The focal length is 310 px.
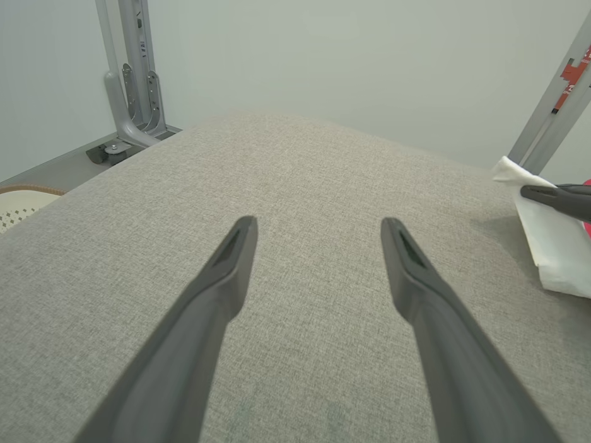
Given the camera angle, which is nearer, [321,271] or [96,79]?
[321,271]

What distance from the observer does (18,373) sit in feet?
0.562

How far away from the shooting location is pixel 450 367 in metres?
0.061

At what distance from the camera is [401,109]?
0.689 meters

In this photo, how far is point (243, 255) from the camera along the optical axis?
0.087 metres

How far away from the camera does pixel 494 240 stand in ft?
0.899

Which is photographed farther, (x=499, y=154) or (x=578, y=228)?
(x=499, y=154)

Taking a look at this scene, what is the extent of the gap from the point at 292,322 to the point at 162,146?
0.939ft

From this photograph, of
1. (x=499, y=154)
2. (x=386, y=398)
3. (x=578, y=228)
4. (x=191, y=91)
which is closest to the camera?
(x=386, y=398)

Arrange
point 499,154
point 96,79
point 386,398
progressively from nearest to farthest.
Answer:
point 386,398, point 499,154, point 96,79

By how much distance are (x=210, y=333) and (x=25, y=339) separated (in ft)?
0.612

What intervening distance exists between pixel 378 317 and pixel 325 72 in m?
0.657

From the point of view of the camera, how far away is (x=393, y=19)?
0.595 m

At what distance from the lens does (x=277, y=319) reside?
20.3 centimetres

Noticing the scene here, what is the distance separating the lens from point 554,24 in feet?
1.631

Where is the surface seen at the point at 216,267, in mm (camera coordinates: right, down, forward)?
(-21, 12, 83)

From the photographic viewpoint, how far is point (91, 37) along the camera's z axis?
72.2cm

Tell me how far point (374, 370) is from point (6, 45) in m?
0.852

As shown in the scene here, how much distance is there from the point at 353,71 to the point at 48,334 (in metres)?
0.705

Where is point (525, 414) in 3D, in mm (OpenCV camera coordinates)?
(40, 34, 51)

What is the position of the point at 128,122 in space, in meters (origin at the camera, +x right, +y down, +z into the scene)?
(-0.484, -0.289, 0.892)

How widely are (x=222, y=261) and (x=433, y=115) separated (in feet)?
2.348

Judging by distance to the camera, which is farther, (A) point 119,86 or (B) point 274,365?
(A) point 119,86
